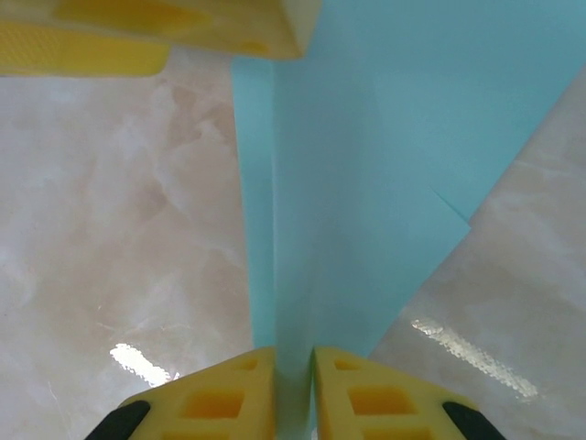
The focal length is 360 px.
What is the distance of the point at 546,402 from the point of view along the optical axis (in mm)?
106

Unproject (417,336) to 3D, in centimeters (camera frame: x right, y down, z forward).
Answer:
(3.8, 3.5, 11.1)

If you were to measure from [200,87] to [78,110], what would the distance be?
46mm

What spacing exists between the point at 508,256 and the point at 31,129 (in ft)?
0.555

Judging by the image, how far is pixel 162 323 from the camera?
0.392 feet

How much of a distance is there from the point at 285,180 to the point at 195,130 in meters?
0.036

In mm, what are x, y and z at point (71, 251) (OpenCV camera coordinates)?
(-77, 10, 125)

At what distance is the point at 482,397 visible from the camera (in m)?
0.108

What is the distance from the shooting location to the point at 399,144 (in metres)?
0.116

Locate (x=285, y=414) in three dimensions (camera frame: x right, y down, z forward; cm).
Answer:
(-0.2, 4.5, 8.4)

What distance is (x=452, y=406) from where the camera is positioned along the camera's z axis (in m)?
0.060

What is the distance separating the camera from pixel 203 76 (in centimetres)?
12.5

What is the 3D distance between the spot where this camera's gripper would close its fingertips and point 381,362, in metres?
0.034

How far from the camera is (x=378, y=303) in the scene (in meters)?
0.112

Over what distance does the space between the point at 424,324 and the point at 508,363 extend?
0.027m

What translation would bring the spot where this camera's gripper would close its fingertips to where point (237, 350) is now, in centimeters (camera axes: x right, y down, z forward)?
(-1.9, 0.6, 2.3)

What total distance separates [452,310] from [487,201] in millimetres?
36

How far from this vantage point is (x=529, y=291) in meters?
0.109

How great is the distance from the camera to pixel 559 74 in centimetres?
11.3

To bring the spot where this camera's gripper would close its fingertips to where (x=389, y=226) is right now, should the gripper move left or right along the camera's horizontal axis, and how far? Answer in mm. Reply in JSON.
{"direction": "right", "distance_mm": 30}

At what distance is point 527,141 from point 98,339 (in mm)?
155

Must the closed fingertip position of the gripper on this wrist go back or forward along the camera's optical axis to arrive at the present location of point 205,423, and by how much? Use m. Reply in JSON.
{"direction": "back", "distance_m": 0.036}
